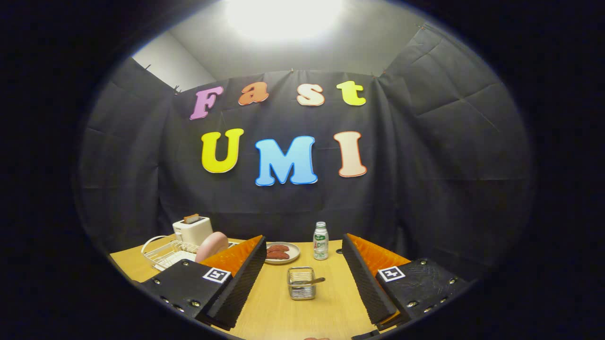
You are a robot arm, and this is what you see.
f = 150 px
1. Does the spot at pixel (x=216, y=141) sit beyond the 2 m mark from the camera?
no
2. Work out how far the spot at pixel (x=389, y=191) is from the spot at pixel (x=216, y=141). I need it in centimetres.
118.0 cm
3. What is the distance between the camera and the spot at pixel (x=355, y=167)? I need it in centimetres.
89.4 cm
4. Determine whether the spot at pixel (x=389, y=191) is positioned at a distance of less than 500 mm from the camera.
no
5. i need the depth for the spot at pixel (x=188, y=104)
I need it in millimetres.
893 mm
